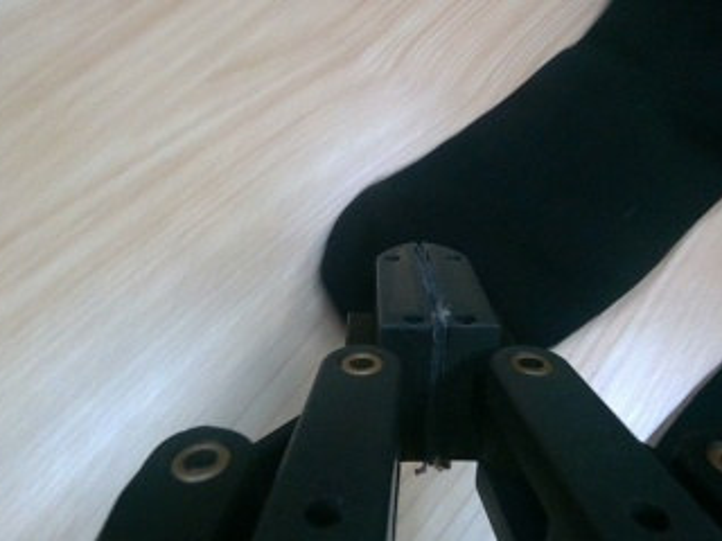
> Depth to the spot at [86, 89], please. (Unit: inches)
7.5 inches
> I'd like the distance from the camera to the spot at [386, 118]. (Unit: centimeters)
18.5 centimeters
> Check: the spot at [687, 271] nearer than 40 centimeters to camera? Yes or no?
yes
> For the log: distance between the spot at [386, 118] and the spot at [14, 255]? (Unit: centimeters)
13.6 centimeters
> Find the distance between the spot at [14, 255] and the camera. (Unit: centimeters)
16.1 centimeters
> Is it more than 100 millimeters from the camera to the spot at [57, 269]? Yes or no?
yes
